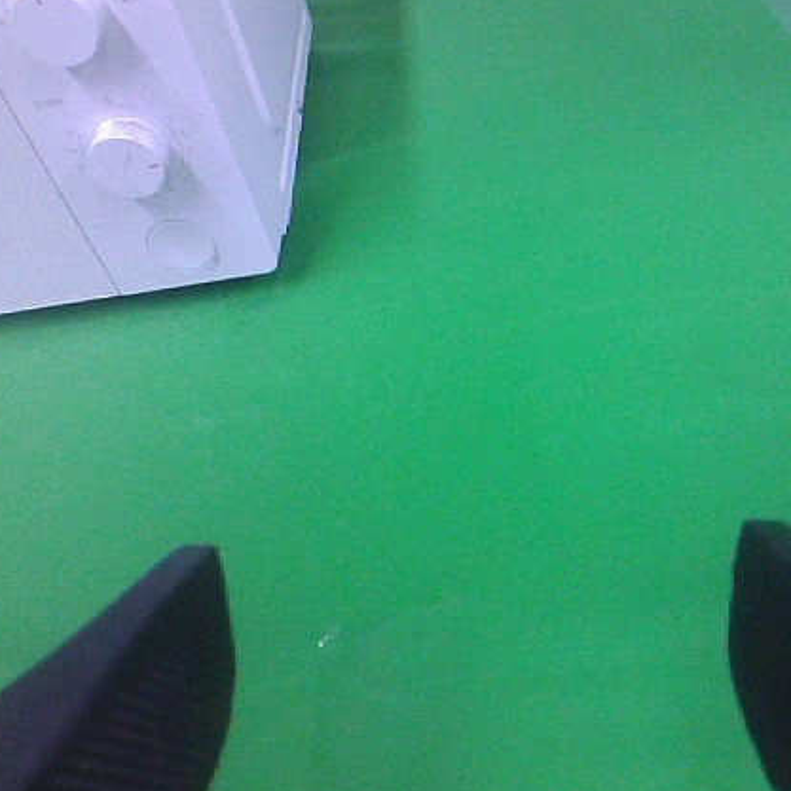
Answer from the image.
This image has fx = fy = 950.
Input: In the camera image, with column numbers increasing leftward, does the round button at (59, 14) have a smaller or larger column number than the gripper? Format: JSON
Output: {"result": "larger"}
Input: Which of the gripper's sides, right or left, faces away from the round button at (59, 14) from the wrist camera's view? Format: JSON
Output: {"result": "right"}
